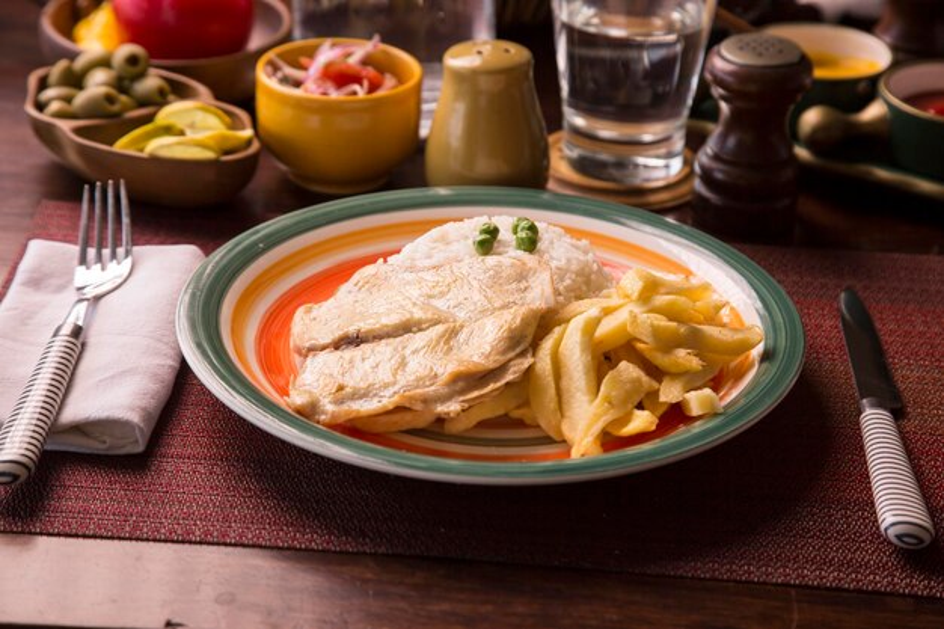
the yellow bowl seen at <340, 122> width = 8.6 cm
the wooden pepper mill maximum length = 10.8 cm
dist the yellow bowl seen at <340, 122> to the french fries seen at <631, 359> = 26.3 cm
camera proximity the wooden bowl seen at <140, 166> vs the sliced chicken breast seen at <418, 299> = the sliced chicken breast
